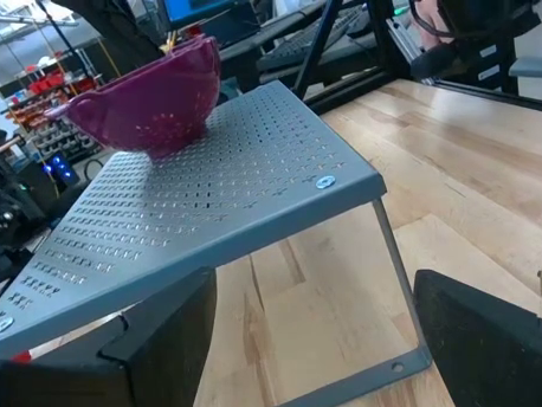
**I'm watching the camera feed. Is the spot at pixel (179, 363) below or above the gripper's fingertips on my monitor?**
In the photo, the spot at pixel (179, 363) is below the gripper's fingertips.

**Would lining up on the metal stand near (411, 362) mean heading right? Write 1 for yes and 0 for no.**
1

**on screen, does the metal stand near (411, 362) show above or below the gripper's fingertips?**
The metal stand near (411, 362) appears below the gripper's fingertips in the 2D image.

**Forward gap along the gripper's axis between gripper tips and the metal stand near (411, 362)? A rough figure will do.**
Looks like 10 cm.

